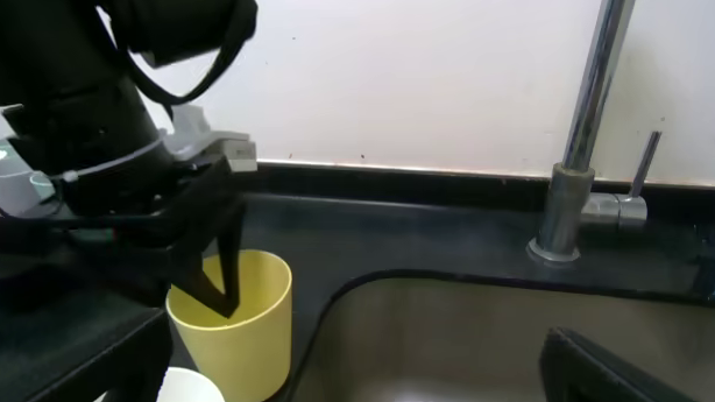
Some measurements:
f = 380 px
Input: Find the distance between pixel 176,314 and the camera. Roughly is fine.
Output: 23 cm
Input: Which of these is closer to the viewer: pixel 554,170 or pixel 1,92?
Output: Pixel 1,92
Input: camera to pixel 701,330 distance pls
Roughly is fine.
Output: 31 cm
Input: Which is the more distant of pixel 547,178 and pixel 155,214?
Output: Pixel 547,178
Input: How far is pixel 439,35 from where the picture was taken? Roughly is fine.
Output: 41 cm
